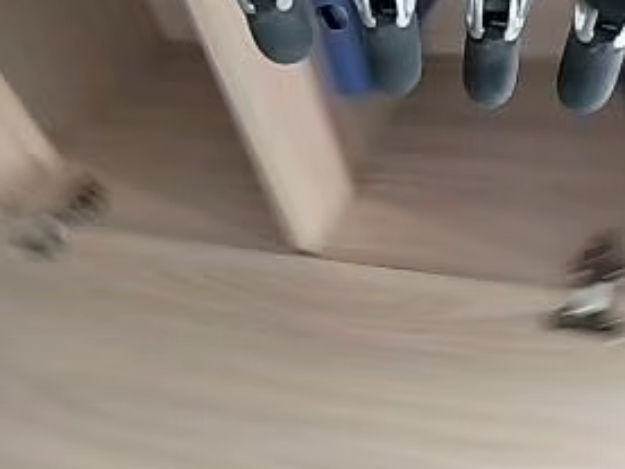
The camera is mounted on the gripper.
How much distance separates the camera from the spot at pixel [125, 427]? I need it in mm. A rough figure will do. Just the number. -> 556
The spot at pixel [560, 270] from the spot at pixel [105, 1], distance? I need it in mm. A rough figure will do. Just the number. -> 541
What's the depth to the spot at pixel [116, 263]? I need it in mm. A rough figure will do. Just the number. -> 647
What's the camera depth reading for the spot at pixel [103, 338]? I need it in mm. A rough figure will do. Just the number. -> 607
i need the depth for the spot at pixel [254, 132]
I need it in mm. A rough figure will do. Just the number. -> 531
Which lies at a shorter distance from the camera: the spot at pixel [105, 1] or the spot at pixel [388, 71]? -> spot at pixel [388, 71]
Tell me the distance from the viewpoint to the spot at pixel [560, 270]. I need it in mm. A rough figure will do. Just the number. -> 520
